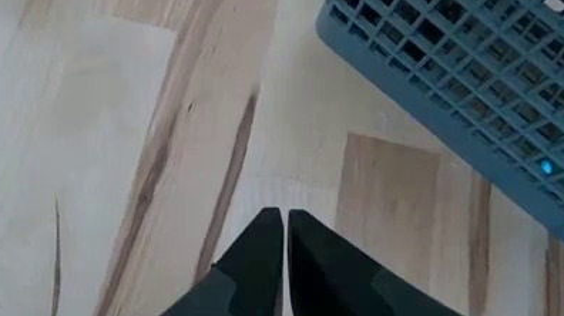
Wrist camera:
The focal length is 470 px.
### If I wanted my jaws lined up with the caddy located at (531, 53), how far would I slide sideways in mm? Roughly is fine. Count left as positive.
-82

### up or down in the cam view to aim at the caddy located at (531, 53)
up

### How far does the arm still need to advance before the fingertips are even with the caddy located at (531, 53) in mm? Roughly is fine.
54

